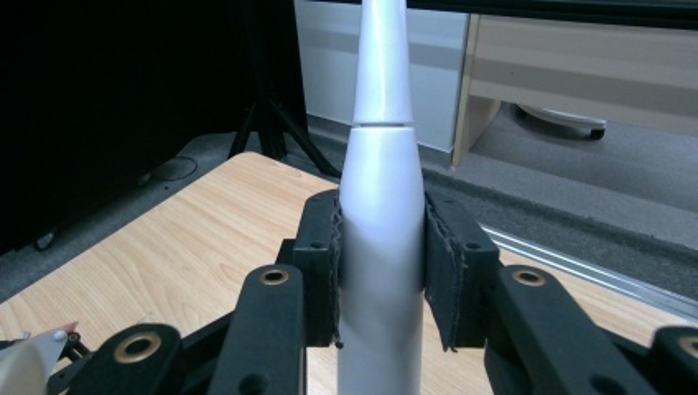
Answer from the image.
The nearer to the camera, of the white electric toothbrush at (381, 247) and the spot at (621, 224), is the white electric toothbrush at (381, 247).
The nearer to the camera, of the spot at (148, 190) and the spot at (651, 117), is the spot at (651, 117).
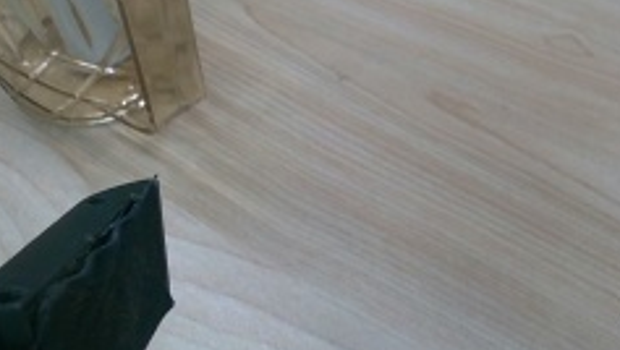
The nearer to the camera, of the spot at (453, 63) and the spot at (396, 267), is the spot at (396, 267).
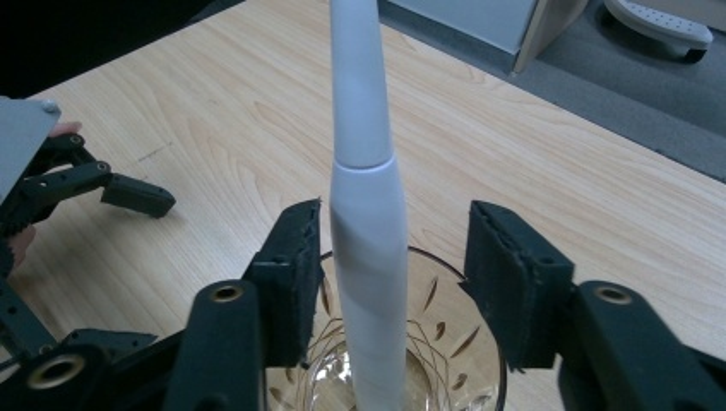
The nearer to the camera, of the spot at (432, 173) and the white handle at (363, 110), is the white handle at (363, 110).
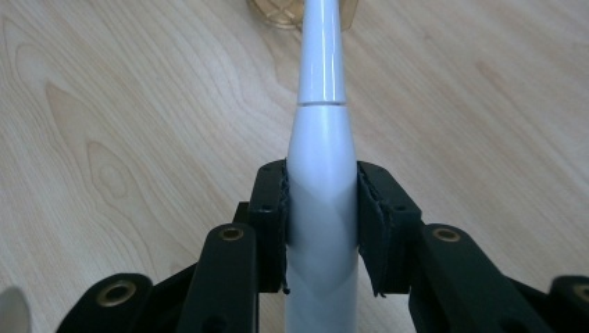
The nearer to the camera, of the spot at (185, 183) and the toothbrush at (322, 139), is the toothbrush at (322, 139).
